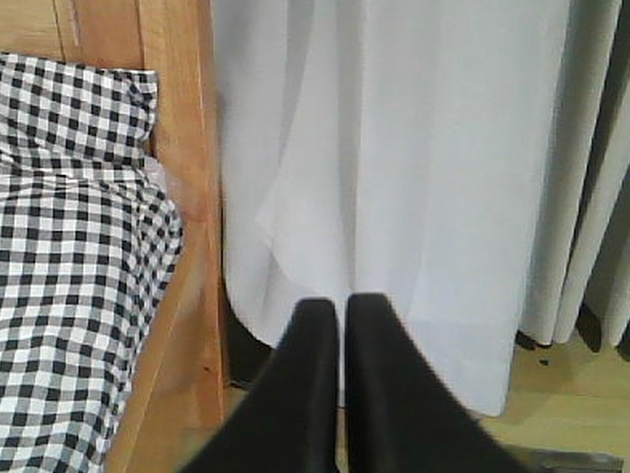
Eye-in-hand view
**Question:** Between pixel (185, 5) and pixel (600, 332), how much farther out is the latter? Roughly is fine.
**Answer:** roughly 601 mm

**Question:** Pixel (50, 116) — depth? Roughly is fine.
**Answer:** roughly 824 mm

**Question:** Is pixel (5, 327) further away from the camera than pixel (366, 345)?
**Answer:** yes

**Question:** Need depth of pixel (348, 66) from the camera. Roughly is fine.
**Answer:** roughly 891 mm

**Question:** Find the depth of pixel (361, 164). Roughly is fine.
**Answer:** roughly 934 mm

